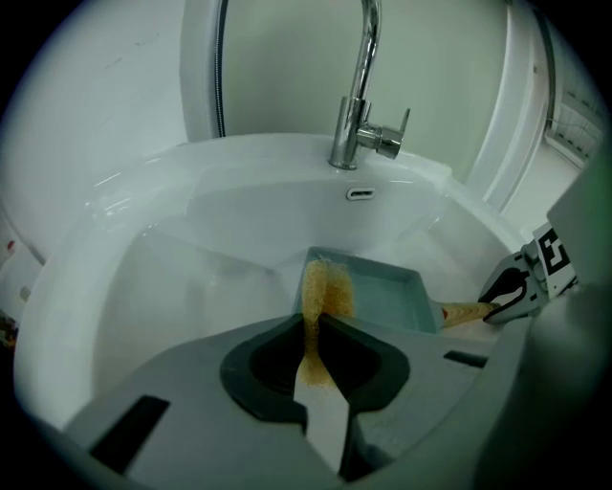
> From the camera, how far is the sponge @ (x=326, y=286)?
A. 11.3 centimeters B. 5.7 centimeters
A. 11.3 centimeters
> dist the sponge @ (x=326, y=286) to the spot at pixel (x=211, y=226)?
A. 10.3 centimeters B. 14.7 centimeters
B. 14.7 centimeters
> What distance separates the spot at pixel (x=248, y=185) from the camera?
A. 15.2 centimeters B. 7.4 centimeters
A. 15.2 centimeters
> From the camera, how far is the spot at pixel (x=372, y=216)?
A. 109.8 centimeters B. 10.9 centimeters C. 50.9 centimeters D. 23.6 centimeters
D. 23.6 centimeters
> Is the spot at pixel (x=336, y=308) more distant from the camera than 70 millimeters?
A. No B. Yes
B. Yes
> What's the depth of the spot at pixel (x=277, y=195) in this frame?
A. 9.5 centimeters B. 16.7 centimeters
B. 16.7 centimeters
